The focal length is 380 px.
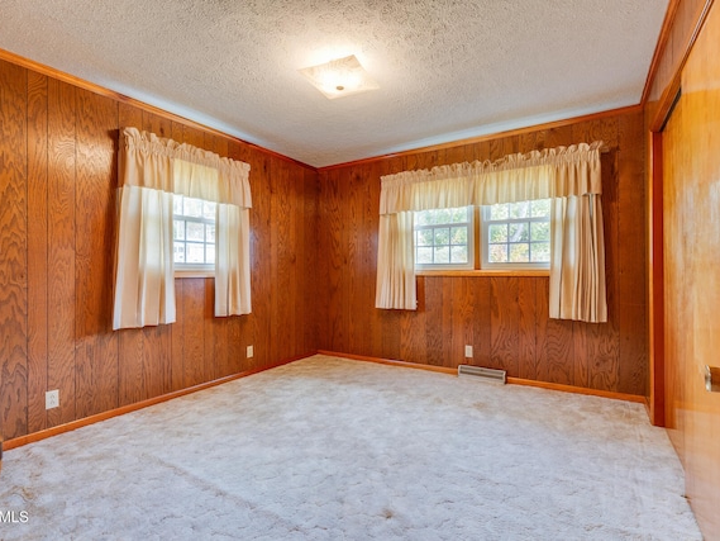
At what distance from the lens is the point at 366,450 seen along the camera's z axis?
2232mm

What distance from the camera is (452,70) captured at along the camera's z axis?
8.27 ft

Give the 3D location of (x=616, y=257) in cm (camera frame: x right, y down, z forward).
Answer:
(214, -11, 308)

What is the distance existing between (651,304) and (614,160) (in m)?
1.28

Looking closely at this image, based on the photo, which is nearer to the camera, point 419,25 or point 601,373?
point 419,25

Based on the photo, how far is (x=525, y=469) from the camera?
6.55ft

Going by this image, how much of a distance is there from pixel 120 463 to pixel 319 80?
8.43ft

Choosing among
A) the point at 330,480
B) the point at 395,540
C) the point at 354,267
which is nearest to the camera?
the point at 395,540

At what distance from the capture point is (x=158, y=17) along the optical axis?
203 cm

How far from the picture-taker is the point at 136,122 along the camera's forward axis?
2970 mm

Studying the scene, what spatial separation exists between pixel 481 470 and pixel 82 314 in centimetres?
277

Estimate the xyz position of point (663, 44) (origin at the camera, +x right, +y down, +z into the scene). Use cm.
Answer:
(176, -130, 213)

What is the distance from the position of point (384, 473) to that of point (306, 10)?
8.03ft

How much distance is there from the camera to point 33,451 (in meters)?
2.24

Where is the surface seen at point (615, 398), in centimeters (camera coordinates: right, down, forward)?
(210, 105, 303)

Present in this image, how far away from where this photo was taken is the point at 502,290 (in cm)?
359

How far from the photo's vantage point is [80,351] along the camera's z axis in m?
2.64

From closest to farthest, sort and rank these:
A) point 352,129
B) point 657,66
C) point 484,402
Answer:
point 657,66
point 484,402
point 352,129

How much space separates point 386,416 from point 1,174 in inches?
114

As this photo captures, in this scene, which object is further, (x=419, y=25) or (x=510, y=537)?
(x=419, y=25)

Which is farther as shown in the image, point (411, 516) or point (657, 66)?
point (657, 66)

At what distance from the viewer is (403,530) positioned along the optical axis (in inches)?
61.0

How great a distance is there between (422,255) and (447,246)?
0.98 feet
